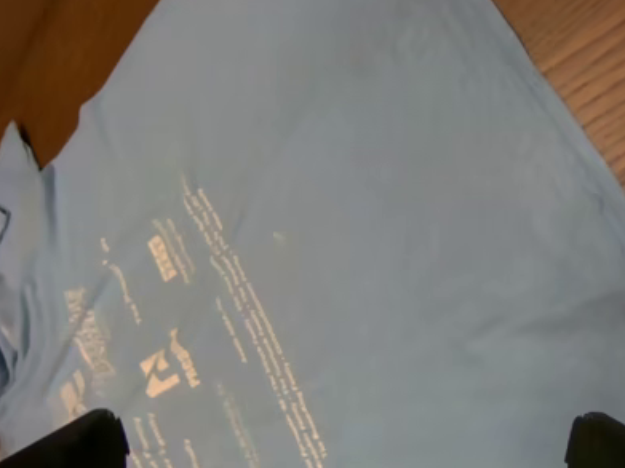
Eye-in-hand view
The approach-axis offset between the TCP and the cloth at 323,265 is 251 millimeters.
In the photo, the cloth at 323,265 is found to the left of the gripper.
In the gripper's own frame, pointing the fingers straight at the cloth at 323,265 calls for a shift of 17 millimeters left and 89 millimeters down.
